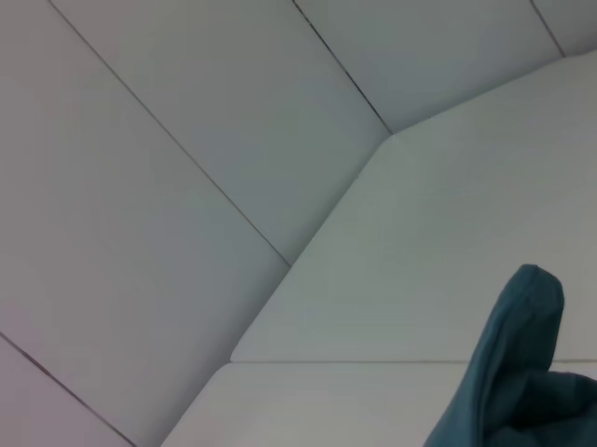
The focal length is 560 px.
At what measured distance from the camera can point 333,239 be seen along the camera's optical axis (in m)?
0.957

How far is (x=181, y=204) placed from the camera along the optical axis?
3.019 ft

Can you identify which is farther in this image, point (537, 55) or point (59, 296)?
point (537, 55)

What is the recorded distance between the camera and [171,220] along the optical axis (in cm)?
90.6

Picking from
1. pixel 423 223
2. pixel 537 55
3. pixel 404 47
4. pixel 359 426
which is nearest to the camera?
pixel 359 426

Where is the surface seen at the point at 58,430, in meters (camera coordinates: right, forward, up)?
(-0.335, 0.778, -0.280)

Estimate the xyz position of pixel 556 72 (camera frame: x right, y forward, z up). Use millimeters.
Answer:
(380, 860, 232)

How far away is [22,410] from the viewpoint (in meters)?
0.756

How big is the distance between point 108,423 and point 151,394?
7.0 cm

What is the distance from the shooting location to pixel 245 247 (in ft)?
3.203

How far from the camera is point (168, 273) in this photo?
0.893 meters

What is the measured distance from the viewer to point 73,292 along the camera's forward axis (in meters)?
0.811

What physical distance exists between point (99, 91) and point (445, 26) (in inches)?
22.44

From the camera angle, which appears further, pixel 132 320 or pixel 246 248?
pixel 246 248

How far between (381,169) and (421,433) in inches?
25.49

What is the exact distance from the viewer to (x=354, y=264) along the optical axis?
32.63 inches

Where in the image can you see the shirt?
[523,373]

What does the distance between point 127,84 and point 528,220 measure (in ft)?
2.061
